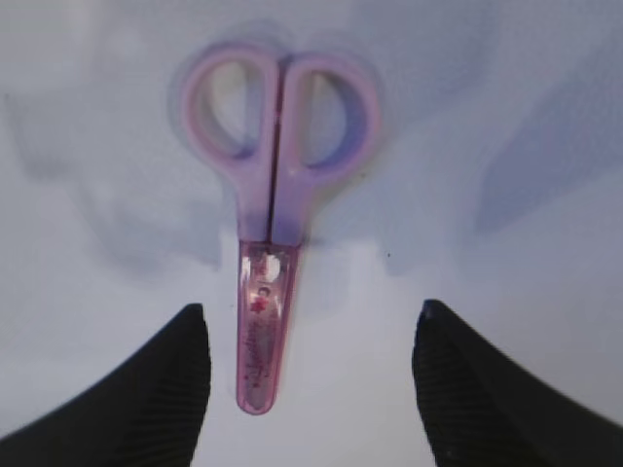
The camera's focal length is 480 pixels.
Input: how much do i slide the jaws over and up or down so they're lined up on the pink scissors at column 272, row 208
Reply in plain English.
Output: That's 0.010 meters left and 0.017 meters up.
Input: The pink scissors at column 272, row 208 — how far ahead of the fingertips along the approach axis? Reply in plain English.
Output: Something like 0.029 meters.
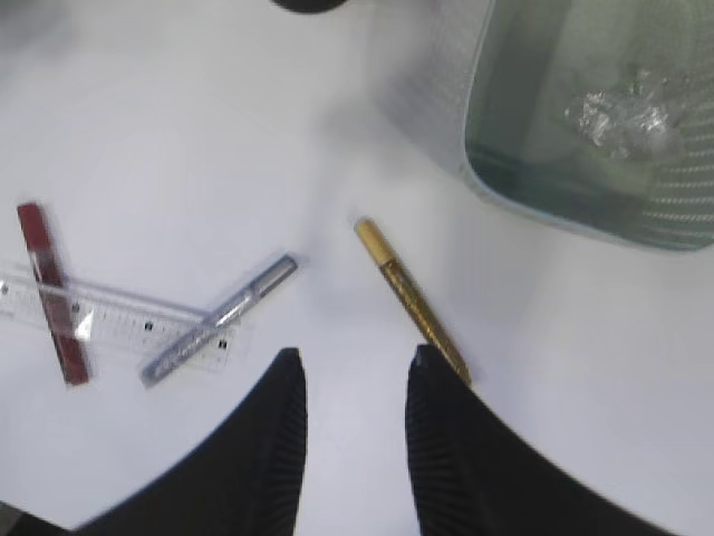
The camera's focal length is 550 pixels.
Input: The basket at column 580, row 122 — how far ahead of the fingertips along the approach axis? Reply in plain English.
Output: Something like 0.261 meters.
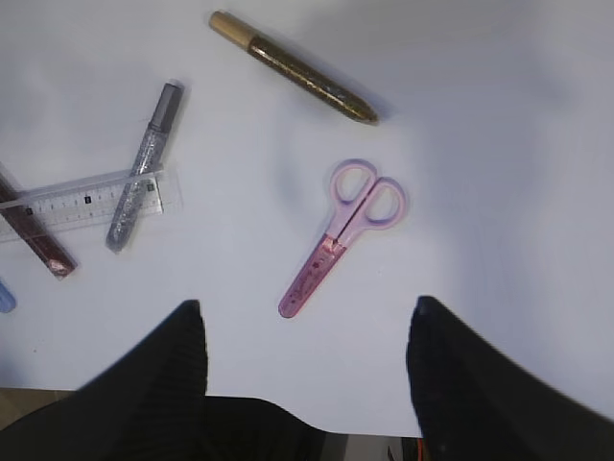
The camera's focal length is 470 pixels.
Input: The pink scissors at column 341, row 236 — how far ahead of the fingertips along the approach axis? Reply in plain English.
Output: Something like 0.185 meters.
